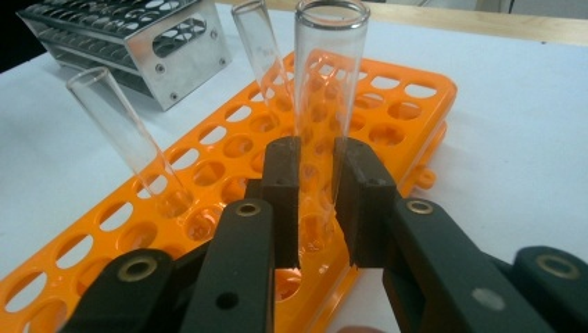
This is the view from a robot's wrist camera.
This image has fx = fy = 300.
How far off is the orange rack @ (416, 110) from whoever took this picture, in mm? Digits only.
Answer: 168
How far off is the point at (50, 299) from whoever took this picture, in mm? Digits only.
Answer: 124
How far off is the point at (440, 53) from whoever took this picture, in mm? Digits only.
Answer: 286
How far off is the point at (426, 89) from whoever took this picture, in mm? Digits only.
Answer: 194
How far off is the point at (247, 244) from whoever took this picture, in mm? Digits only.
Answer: 61
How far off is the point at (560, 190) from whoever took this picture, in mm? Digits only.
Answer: 174
